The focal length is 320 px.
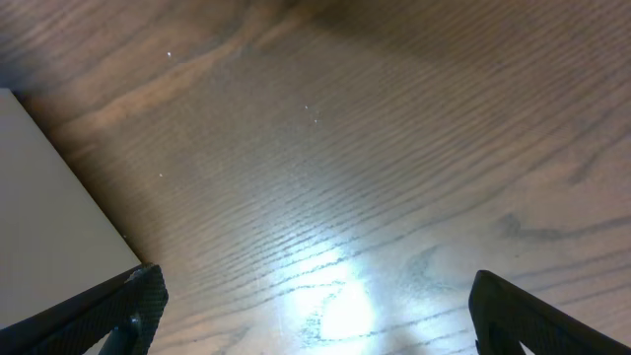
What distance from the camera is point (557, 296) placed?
23.4 cm

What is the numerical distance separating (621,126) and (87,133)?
366 millimetres

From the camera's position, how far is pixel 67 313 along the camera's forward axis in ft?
0.222

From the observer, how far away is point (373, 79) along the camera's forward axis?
0.690 ft

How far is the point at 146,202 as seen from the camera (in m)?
0.242

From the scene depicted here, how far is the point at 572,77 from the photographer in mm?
200

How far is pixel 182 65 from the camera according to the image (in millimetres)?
217

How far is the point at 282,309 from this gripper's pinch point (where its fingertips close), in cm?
17.6

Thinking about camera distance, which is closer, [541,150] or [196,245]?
[541,150]

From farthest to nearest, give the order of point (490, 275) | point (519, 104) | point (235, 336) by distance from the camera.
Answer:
point (235, 336), point (519, 104), point (490, 275)

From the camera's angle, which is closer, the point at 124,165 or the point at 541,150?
the point at 541,150

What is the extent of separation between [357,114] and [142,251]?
0.197 m

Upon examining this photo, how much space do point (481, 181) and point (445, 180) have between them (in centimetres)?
2.5

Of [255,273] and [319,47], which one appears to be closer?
[319,47]

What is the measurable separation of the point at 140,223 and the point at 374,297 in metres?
0.189

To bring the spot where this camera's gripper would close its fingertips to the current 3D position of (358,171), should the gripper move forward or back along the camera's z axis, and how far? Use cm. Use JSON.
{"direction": "forward", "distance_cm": 13.0}

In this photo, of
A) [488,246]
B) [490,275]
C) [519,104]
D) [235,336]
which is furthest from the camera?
[235,336]

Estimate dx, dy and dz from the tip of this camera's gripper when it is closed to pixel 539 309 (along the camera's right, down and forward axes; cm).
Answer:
(4.9, -0.6, -2.6)

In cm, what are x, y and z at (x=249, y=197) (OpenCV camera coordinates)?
(-4.6, 1.6, 23.5)

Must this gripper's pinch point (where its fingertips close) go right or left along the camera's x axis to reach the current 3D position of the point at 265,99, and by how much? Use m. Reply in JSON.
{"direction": "left", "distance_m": 0.032}

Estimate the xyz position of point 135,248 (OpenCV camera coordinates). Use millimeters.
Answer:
(-140, 58, 252)

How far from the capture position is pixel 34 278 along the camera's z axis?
7.05 inches

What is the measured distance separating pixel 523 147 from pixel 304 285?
0.184m

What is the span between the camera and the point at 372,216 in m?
0.231

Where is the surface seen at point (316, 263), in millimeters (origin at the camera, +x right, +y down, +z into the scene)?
(3, 67, 243)

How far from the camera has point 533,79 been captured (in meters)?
0.202

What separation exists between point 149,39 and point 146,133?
0.064 m
